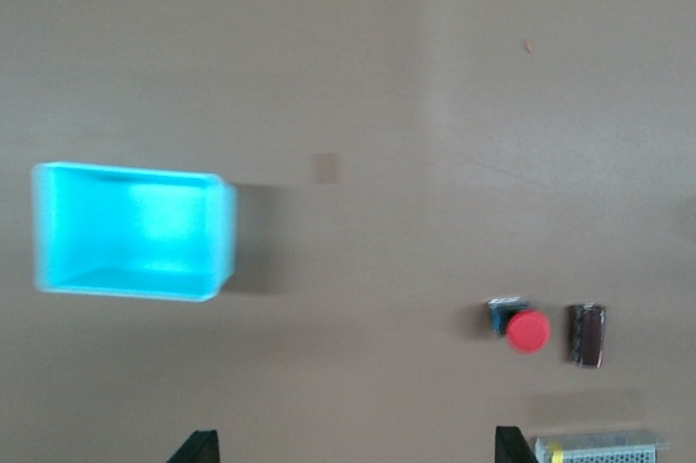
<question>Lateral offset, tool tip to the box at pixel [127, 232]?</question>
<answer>Left: 25.1 centimeters</answer>
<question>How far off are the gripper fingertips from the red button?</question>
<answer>28.7 centimeters</answer>
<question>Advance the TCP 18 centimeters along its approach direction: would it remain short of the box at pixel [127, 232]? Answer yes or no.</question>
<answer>Yes</answer>
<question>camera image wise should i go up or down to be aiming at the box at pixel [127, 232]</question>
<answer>Up</answer>
